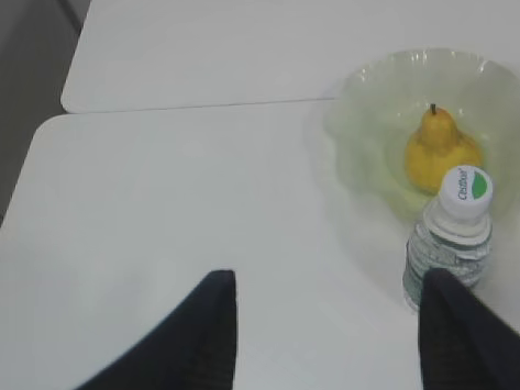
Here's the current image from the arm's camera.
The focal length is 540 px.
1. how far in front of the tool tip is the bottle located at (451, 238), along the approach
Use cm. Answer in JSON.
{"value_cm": 22}
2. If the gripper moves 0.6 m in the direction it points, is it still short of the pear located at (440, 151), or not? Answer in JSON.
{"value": false}
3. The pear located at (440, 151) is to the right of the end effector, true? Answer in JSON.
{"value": true}
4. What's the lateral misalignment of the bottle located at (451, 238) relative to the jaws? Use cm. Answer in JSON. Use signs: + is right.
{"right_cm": 9}
